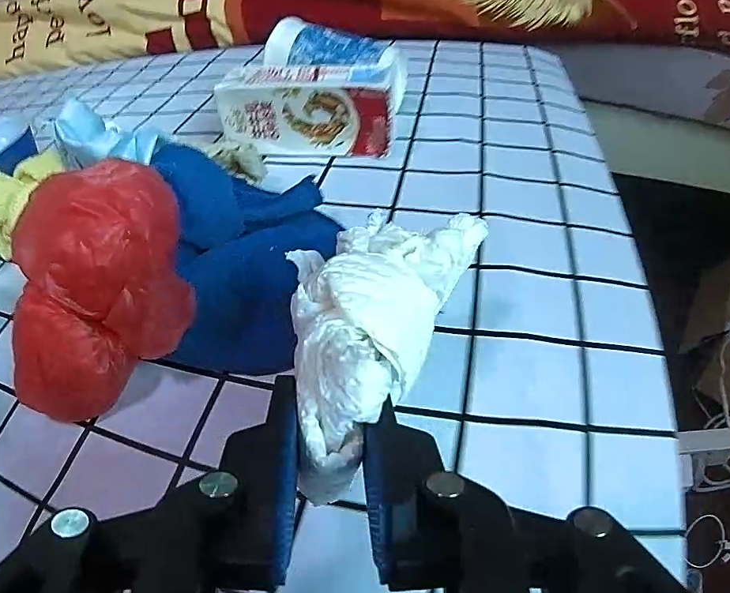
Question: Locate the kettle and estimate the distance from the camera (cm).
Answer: I don't see the kettle anywhere in the frame.

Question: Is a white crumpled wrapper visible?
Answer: Yes

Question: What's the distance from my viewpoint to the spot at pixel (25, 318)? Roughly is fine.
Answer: 15 centimetres.

